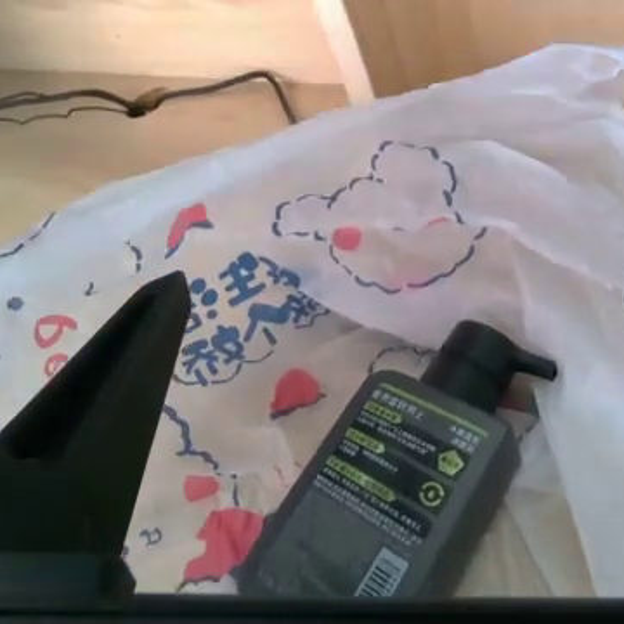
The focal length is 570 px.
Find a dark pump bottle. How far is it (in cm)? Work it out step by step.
Position in the image: (378, 522)
Opposite edges: (326, 438), (485, 526)
Size in the image = √((485 - 326)² + (526 - 438)²) = 182 px
Real size ≈ 6.7 cm
Depth = focal length · real size / size in the image = 570 · 6.7 / 182 = 21.0 cm
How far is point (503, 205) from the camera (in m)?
0.21
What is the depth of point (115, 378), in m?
0.09
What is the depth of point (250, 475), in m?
0.26
